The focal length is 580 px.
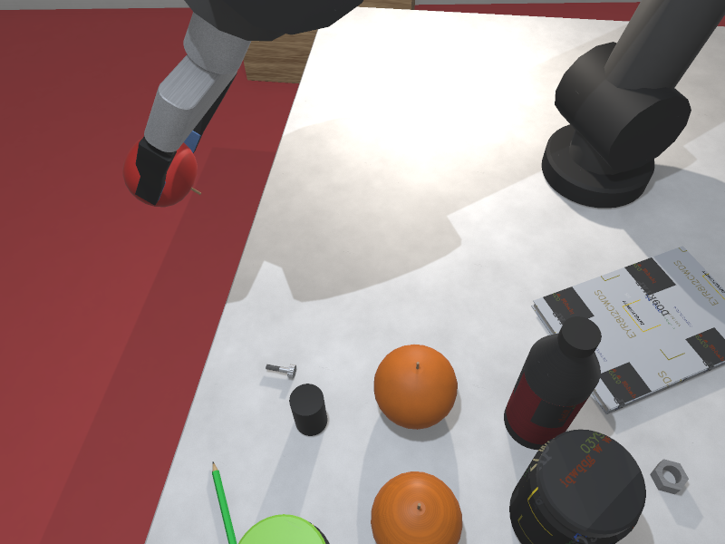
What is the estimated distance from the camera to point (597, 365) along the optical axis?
1.566 feet

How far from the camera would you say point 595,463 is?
0.446 metres

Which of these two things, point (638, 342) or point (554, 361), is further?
point (638, 342)

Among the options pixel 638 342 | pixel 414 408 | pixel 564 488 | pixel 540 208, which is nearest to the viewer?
pixel 564 488

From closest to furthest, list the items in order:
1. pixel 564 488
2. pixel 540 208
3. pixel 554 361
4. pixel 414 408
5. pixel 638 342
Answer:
pixel 564 488 < pixel 554 361 < pixel 414 408 < pixel 638 342 < pixel 540 208

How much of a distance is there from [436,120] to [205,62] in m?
0.517

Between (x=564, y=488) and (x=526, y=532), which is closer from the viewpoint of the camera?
(x=564, y=488)

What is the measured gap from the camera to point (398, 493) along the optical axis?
482 millimetres

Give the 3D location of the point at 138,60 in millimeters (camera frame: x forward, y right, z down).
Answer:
(2576, -994, -938)

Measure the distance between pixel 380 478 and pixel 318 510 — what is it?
65 mm

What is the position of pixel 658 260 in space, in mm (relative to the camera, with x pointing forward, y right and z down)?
(692, 352, -13)

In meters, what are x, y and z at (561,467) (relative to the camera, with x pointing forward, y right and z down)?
(0.444, 0.152, 0.149)

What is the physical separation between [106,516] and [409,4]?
6.178 ft

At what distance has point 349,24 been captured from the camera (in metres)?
1.035

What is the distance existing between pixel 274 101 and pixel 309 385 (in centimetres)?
201.6

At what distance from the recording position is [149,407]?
158.6 centimetres

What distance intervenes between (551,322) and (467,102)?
1.343 ft

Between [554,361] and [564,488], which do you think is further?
[554,361]

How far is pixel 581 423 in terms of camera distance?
0.585 meters

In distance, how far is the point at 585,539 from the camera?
1.411 ft

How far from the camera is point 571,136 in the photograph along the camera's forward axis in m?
0.792

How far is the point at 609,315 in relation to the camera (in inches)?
25.51

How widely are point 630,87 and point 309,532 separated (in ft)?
1.878
